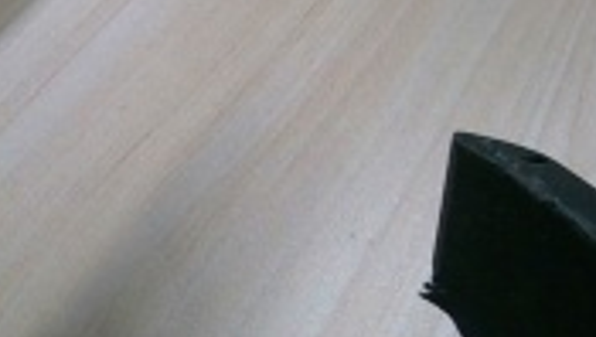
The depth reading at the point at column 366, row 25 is 0.207 metres.
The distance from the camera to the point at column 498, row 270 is 0.096 metres.
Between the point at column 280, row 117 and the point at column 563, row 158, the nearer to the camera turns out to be the point at column 280, row 117.
